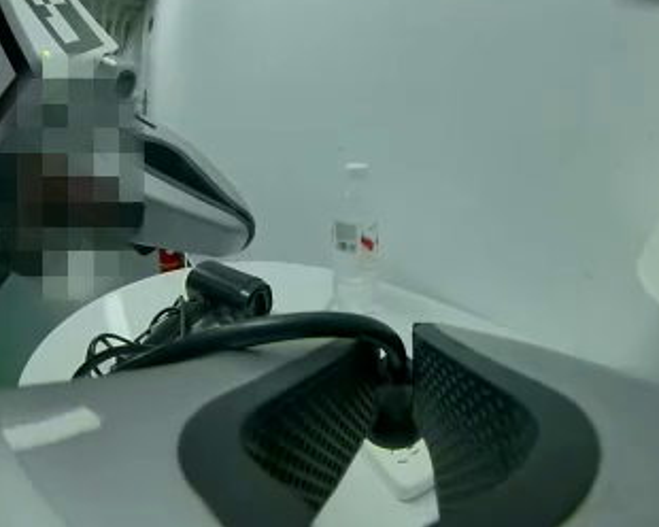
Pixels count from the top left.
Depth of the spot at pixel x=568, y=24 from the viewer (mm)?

about 232 mm

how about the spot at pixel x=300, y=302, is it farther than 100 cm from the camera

no

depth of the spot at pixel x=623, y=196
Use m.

about 0.261 m

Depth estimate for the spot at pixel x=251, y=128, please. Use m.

about 0.937 m

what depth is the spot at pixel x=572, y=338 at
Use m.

about 0.365 m

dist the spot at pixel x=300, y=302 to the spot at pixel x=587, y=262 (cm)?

about 41.9 cm

